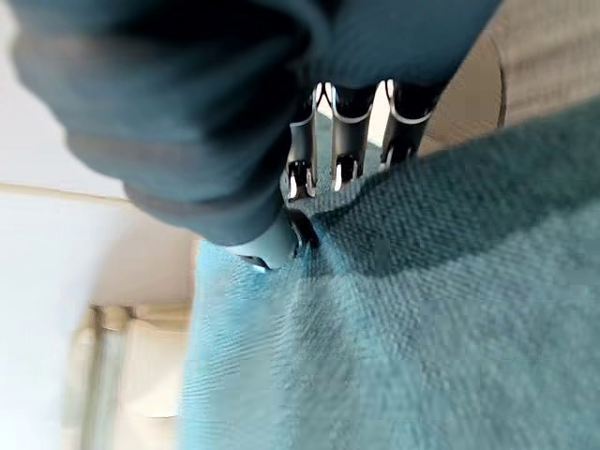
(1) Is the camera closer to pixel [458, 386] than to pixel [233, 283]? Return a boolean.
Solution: true
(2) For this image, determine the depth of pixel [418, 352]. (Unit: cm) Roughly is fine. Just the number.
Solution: 9
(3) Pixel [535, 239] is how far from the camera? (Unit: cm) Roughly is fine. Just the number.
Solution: 9
